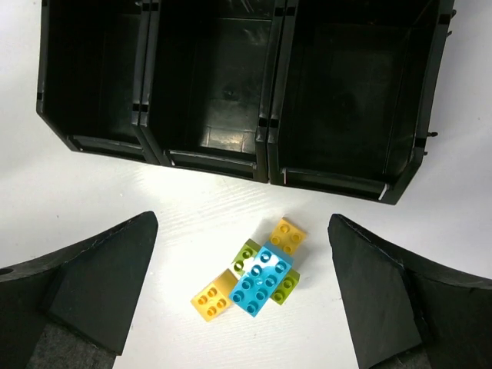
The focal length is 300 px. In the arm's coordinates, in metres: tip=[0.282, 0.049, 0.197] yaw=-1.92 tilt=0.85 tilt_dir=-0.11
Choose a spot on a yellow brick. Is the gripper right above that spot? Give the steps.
Yellow brick: at (212, 300)
Going straight down, the gripper lands at: (294, 189)
Error right in the picture ≈ -0.089 m
Error up in the picture ≈ -0.126 m
Picture right, in the arm's axes = (cos(yaw), sin(yaw)) = (cos(-1.92), sin(-1.92)) = (-0.342, -0.940)
Picture up, in the arm's axes = (-sin(yaw), cos(yaw)) = (0.940, -0.342)
Move = error right × picture right + error up × picture up = -0.089 × (-0.342, -0.940) + (-0.126) × (0.940, -0.342) = (-0.088, 0.127) m
Target = tip + move = (0.282, 0.049) + (-0.088, 0.127) = (0.194, 0.176) m
Distance to move = √((-0.088)² + 0.127²) = 0.155 m
Lined up (within 0.02 m)? 0.155 ≥ 0.02, so no
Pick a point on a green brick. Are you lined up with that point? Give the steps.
Green brick: at (293, 277)
Going straight down, the gripper lands at: (294, 189)
Error right in the picture ≈ 0.005 m
Error up in the picture ≈ -0.082 m
Picture right, in the arm's axes = (cos(yaw), sin(yaw)) = (cos(-1.92), sin(-1.92)) = (-0.342, -0.940)
Picture up, in the arm's axes = (-sin(yaw), cos(yaw)) = (0.940, -0.342)
Move = error right × picture right + error up × picture up = 0.005 × (-0.342, -0.940) + (-0.082) × (0.940, -0.342) = (-0.079, 0.023) m
Target = tip + move = (0.282, 0.049) + (-0.079, 0.023) = (0.203, 0.072) m
Distance to move = √((-0.079)² + 0.023²) = 0.082 m
Lined up (within 0.02 m)? 0.082 ≥ 0.02, so no
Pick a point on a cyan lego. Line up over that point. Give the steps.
Cyan lego: at (260, 280)
Going straight down, the gripper lands at: (294, 189)
Error right in the picture ≈ -0.021 m
Error up in the picture ≈ -0.079 m
Picture right, in the arm's axes = (cos(yaw), sin(yaw)) = (cos(-1.92), sin(-1.92)) = (-0.342, -0.940)
Picture up, in the arm's axes = (-sin(yaw), cos(yaw)) = (0.940, -0.342)
Move = error right × picture right + error up × picture up = -0.021 × (-0.342, -0.940) + (-0.079) × (0.940, -0.342) = (-0.067, 0.047) m
Target = tip + move = (0.282, 0.049) + (-0.067, 0.047) = (0.215, 0.096) m
Distance to move = √((-0.067)² + 0.047²) = 0.082 m
Lined up before the move (within 0.02 m)? 0.082 ≥ 0.02, so no
